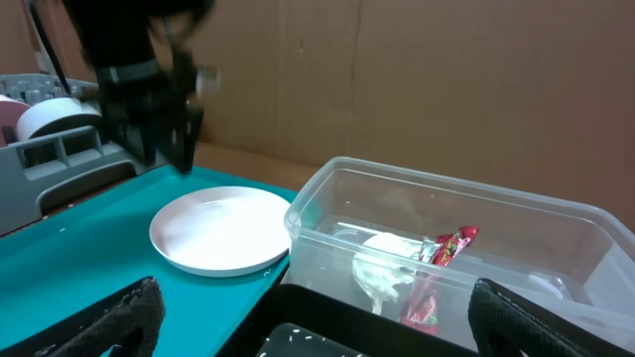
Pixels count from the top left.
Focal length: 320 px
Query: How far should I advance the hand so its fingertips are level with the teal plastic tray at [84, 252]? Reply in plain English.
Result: Looking down the gripper's axis, the fingertips are behind the teal plastic tray by 22.9 centimeters.
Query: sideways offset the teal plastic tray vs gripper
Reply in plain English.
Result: The sideways correction needed to align the end effector with the teal plastic tray is 27.1 centimeters to the left.
